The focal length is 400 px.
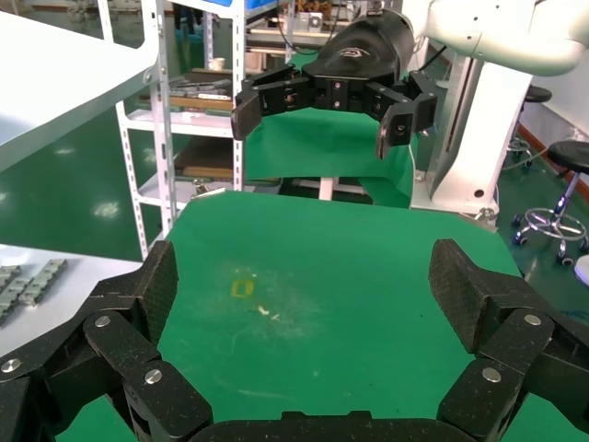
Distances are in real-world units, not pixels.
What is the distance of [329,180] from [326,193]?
57mm

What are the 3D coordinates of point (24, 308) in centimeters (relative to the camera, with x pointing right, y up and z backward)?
(-42.2, -13.6, -59.9)

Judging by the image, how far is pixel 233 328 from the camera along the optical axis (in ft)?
1.610

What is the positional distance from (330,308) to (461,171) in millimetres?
1358

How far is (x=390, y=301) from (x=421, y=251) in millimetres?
138

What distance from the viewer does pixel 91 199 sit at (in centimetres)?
207.4

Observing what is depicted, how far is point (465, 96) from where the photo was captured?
1513mm

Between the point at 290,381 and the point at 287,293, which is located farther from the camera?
the point at 287,293

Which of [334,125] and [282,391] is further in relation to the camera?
[334,125]

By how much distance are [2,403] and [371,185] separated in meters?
1.322

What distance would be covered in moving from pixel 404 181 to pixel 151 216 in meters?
1.229

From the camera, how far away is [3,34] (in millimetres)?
462

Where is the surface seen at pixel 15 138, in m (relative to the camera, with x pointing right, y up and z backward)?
(-0.219, 0.065, -0.302)

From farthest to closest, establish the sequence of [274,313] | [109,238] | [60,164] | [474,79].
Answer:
1. [60,164]
2. [109,238]
3. [474,79]
4. [274,313]

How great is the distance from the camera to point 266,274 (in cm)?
57.8

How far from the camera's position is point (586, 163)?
5.713 feet

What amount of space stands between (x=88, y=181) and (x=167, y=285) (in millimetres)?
2373

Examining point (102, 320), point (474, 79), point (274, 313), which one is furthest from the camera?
point (474, 79)

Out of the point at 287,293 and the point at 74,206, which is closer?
the point at 287,293

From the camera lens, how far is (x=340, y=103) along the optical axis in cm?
31.1

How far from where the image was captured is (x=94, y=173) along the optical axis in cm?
229.6

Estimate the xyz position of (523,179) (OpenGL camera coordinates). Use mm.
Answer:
(1488, 273, -2678)

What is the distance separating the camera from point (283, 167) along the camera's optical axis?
126.5 cm
